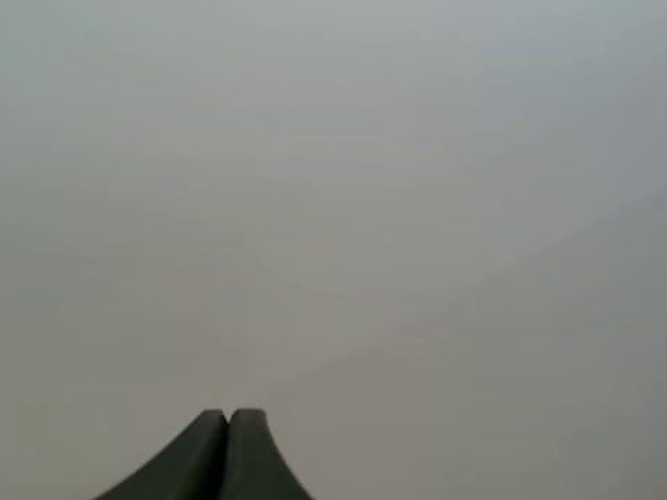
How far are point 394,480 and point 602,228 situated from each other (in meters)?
0.236

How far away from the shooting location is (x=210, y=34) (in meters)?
0.336

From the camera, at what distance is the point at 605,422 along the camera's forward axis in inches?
16.27

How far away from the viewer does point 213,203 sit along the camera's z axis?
35.7cm

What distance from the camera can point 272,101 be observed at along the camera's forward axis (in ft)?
1.136

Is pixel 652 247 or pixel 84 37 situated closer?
pixel 84 37

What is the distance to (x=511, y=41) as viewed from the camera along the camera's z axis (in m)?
0.353

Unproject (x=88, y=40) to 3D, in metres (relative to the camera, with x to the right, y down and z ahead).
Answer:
(-0.149, -0.128, 0.331)

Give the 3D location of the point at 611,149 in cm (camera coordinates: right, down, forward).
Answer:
(17.8, -6.4, 37.0)

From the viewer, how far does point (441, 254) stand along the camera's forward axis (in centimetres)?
37.5

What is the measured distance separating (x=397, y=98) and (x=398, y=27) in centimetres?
4.1

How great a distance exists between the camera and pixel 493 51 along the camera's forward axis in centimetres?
35.3

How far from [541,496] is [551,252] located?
196mm

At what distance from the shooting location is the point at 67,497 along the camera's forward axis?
0.406m

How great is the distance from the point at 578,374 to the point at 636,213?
0.119 meters

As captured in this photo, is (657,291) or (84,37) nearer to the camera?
(84,37)

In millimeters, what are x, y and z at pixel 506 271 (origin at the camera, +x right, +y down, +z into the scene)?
(116, 15, 381)

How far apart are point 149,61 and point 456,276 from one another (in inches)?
9.52

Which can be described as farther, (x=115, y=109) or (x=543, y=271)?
(x=543, y=271)

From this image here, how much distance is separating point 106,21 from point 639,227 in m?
0.367

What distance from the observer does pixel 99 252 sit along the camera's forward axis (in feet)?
1.179
